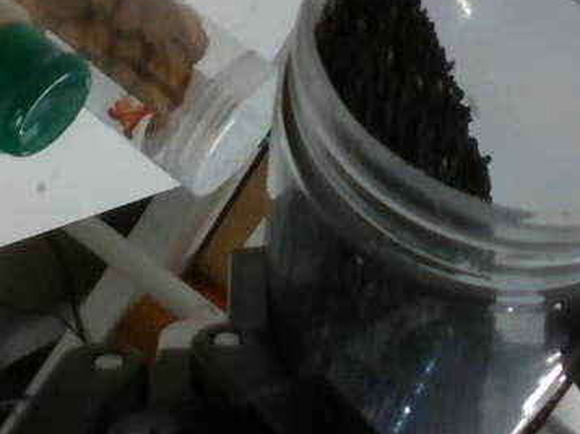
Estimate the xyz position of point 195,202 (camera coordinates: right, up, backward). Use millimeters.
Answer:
(-125, 19, -1297)

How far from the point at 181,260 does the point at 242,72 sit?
1.019 meters

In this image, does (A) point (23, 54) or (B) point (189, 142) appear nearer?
(A) point (23, 54)

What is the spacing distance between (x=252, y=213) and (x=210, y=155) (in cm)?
103.1

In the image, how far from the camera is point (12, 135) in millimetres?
281

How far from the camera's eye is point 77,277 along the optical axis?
145.7cm

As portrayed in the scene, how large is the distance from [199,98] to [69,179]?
0.249 metres

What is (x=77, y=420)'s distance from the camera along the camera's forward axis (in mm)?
122

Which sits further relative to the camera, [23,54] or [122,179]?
[122,179]

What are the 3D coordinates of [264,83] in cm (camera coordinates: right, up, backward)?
(-1.1, 5.5, -40.0)

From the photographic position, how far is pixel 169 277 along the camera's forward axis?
1.265 meters

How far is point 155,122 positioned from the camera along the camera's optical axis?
39.8 centimetres

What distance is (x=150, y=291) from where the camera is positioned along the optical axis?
1.261 meters

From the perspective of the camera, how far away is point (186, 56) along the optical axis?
0.399m

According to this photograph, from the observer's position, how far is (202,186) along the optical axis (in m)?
0.411

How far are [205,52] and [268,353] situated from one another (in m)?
0.278
